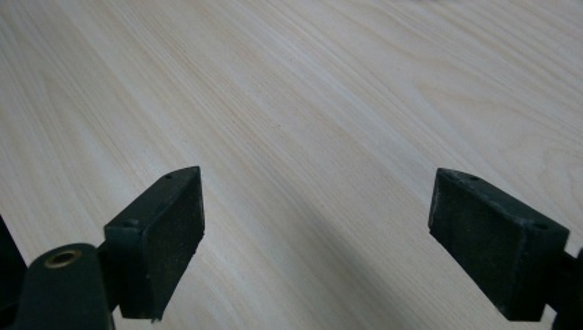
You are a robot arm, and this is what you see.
[request] So how far away from us is the spot at pixel (194, 241) in this picture? In cm, please. Just the number.
[reply] 9.2
[request] How far off is the spot at pixel (72, 286) from whoever took this picture? In cm, please. Just the number.
[reply] 5.3
[request] Depth reading at the spot at pixel (146, 131)? In cm, please. Just the number.
[reply] 18.9
[request] Please report the distance between the lens and the spot at pixel (101, 32). In cm, please. Just the number.
[reply] 21.9
[request] Which has the lower depth value, the spot at pixel (443, 224) or the spot at pixel (462, 47)?
[reply] spot at pixel (443, 224)
[request] Quick one: depth of the spot at pixel (424, 143)? In cm, please. Just the number.
[reply] 16.8
[request] How far do you reckon the spot at pixel (194, 241) is from the spot at pixel (462, 47)? In cm, please. Just the number.
[reply] 19.0
